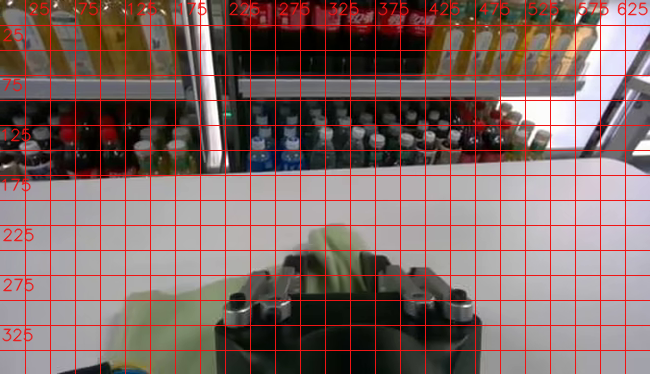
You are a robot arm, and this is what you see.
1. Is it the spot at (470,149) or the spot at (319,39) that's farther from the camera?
the spot at (470,149)
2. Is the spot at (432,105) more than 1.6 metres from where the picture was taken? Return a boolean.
false
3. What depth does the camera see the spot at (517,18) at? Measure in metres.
approx. 0.721 metres
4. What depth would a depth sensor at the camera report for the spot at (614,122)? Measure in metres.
approx. 0.794 metres
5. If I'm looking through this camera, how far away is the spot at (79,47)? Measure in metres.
approx. 0.583 metres
